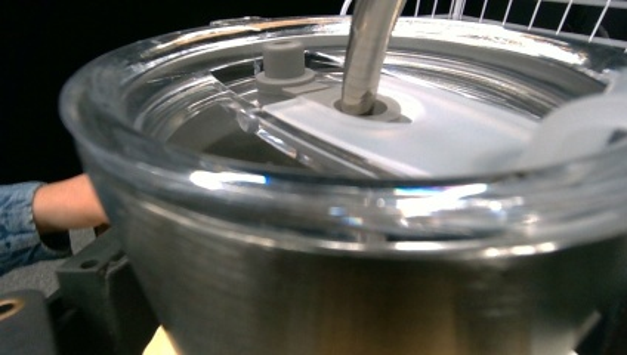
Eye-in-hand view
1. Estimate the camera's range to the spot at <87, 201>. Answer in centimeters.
Maybe 33.2 cm.
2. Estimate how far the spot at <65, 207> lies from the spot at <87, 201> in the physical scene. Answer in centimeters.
Close to 2.2 cm.
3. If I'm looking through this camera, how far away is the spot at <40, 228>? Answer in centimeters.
The spot at <40, 228> sits about 32.8 cm away.
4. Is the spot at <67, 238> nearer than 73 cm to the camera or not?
Yes
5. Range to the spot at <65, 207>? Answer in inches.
It's 12.9 in away.
